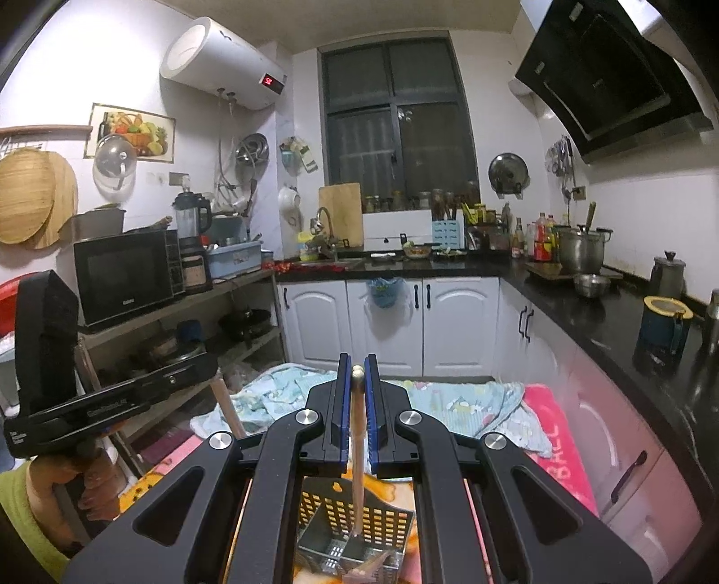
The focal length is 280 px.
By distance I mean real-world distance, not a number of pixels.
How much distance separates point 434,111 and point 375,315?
160.0 centimetres

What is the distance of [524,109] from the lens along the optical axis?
1.40 m

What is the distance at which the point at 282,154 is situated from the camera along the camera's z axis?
1.75 m

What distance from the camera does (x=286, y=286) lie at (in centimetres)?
159.6

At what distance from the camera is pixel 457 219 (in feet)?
5.78

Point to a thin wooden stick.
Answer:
[358,431]

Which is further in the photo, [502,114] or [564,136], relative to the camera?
[502,114]

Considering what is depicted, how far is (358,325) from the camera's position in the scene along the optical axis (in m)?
1.54

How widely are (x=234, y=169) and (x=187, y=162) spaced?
1.347ft

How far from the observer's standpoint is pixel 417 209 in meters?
1.86

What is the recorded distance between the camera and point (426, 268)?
1.40 m

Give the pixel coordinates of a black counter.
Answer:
(606, 324)

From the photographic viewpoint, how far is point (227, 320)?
1493 mm

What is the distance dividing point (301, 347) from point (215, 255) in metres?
0.78

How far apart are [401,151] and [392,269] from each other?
1068mm

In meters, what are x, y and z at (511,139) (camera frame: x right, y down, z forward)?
(1.088, -1.098, 1.499)

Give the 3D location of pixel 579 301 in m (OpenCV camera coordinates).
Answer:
(0.666, 0.020, 0.631)

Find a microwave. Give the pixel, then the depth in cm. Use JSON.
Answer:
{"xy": [126, 274], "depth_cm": 67.3}

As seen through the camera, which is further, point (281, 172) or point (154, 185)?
point (281, 172)

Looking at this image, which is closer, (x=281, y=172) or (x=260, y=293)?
(x=260, y=293)

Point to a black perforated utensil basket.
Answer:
(354, 516)
